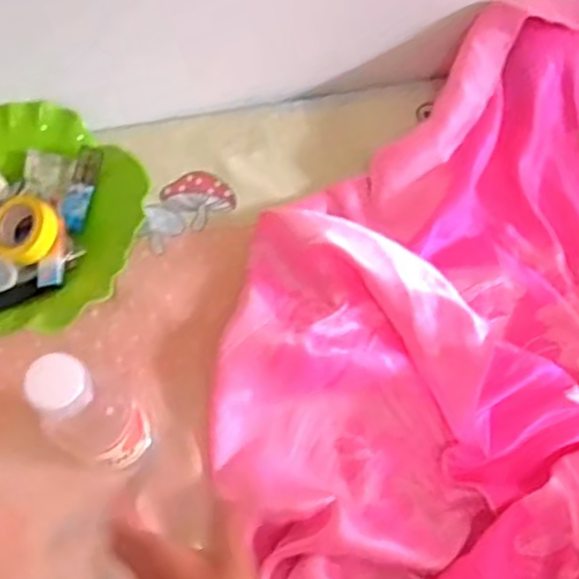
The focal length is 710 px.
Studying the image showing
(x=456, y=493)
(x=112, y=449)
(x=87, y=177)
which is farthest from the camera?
(x=87, y=177)

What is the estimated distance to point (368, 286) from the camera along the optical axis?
64.4 cm

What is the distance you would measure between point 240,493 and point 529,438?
259 mm

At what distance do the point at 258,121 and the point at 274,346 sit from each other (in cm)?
26.4

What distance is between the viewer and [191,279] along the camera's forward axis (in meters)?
0.689

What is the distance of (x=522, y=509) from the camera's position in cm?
57.2

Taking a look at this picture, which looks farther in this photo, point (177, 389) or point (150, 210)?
point (150, 210)

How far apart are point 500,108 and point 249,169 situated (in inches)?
10.18

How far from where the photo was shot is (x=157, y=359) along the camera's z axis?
2.153 feet

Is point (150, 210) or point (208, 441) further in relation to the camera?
point (150, 210)

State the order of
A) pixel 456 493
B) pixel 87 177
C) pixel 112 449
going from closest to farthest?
pixel 112 449
pixel 456 493
pixel 87 177

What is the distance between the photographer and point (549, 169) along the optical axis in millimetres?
729

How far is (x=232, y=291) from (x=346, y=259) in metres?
0.114

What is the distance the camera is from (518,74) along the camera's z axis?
715mm

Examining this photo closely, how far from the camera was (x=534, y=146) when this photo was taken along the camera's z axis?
0.724m

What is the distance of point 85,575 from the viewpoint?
588mm

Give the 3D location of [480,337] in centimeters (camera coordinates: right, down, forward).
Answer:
(17.2, 4.4, 63.7)

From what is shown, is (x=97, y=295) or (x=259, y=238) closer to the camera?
(x=97, y=295)

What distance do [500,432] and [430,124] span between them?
1.010ft

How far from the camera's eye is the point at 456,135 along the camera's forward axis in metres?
0.711

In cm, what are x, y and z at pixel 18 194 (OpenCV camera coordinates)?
(-26.0, -9.0, 69.8)

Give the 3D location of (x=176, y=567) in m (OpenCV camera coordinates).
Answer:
(-0.065, 0.161, 0.404)

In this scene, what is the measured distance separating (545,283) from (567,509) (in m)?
0.215
